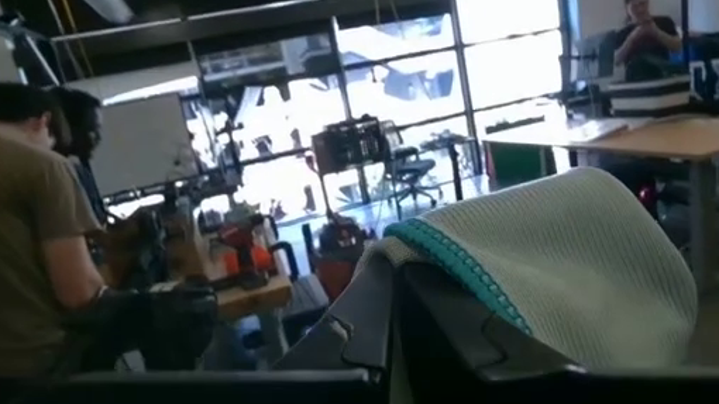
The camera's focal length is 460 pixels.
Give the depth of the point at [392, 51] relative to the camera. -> Approx. 4.310 metres
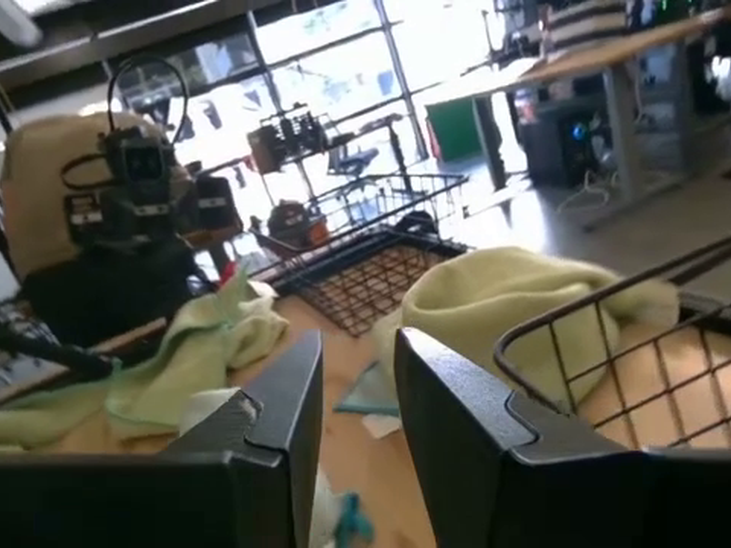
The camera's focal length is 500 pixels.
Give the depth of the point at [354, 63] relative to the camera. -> Approx. 4.325 metres
